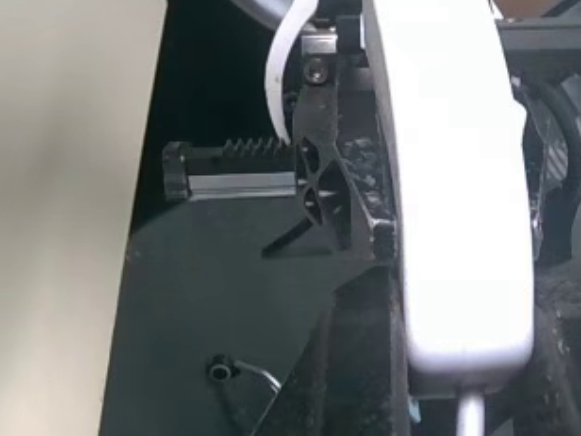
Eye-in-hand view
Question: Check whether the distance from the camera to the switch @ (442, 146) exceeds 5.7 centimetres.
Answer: yes

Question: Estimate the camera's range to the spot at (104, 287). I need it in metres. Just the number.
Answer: 0.348

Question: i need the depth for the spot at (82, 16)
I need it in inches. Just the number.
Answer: 17.8

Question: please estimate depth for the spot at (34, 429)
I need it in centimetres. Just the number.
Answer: 28.2

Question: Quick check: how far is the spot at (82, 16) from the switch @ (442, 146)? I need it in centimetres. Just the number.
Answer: 41.0

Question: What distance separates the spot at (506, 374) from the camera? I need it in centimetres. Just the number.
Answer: 7.7

